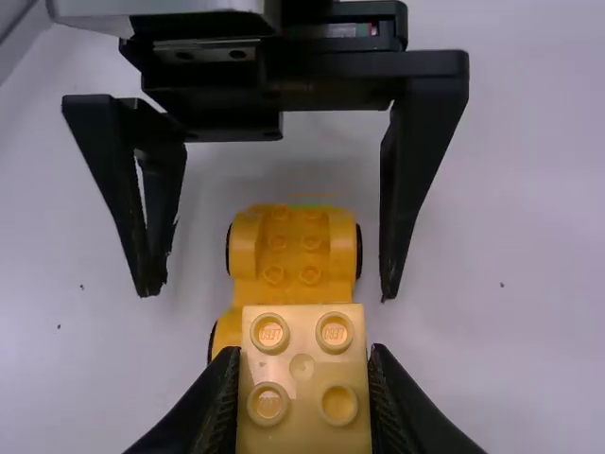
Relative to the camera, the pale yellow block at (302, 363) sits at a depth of 9 centimetres.
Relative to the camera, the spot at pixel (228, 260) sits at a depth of 16 centimetres.
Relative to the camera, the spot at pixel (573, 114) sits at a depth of 24 centimetres.
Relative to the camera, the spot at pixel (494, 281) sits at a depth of 18 centimetres.
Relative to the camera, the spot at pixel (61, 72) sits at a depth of 27 centimetres.
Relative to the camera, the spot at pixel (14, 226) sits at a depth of 20 centimetres.
